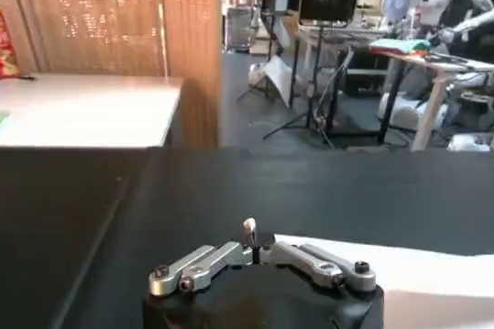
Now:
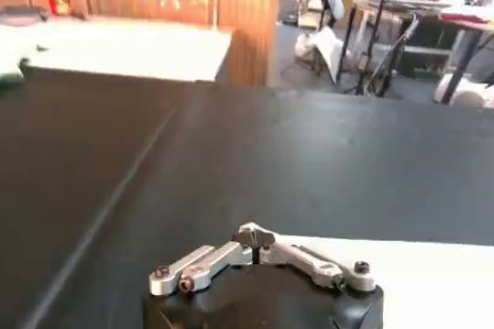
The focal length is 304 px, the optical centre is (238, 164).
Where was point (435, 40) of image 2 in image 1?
[372, 63]
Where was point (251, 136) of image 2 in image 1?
[199, 205]
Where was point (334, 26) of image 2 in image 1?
[282, 55]
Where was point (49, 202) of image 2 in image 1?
[8, 308]
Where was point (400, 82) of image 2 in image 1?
[346, 102]
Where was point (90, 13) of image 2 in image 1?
[38, 72]
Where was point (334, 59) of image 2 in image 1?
[286, 85]
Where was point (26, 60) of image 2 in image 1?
out of view
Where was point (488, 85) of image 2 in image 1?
[419, 102]
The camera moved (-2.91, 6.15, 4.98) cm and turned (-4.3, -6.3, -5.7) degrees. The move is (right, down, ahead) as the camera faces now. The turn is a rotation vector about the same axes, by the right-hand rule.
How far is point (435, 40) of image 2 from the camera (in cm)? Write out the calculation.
Same point in image 1: (372, 63)
Lens distortion: small
With the camera's turn undone = (372, 63) rotated by (4.3, 6.3, 5.7) degrees = (430, 47)
Parallax in y = 47 - 40 = 7 px, too small to triangulate
Estimated depth: about 350.1 cm
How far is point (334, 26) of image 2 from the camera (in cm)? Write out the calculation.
Same point in image 1: (282, 55)
Lens distortion: small
With the camera's turn undone = (282, 55) rotated by (4.3, 6.3, 5.7) degrees = (331, 32)
Parallax in y = 32 - 26 = 6 px, too small to triangulate
Estimated depth: about 372.3 cm
